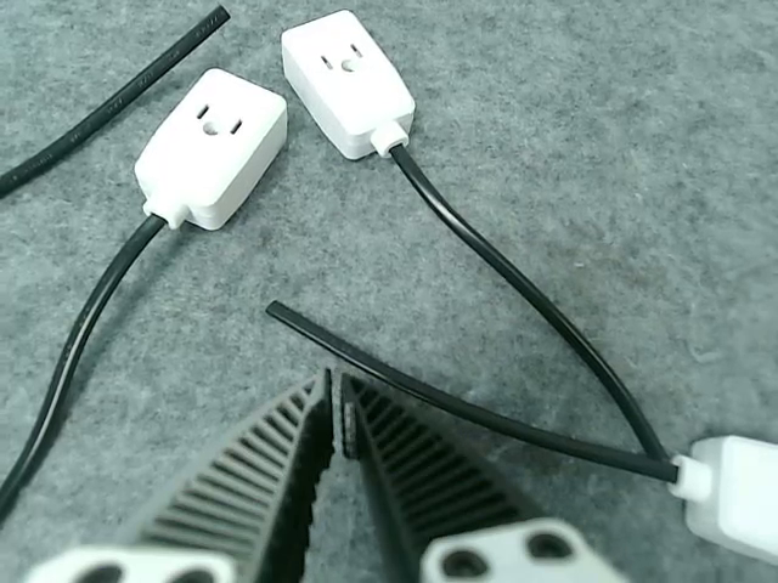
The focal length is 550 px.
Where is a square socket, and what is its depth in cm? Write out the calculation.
Pixel: (347, 79)
Edge pixels: (307, 23), (390, 147)
Span in pixels = √((390 - 307)² + (147 - 23)²) = 149 px
True span ≈ 5.3 cm
Depth = focal length · true span / span in pixels = 550 · 5.3 / 149 = 19.6 cm
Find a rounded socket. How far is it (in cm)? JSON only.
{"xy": [213, 146], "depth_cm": 16.6}
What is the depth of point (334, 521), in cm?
14.7
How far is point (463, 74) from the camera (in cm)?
21.6
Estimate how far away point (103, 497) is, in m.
0.145
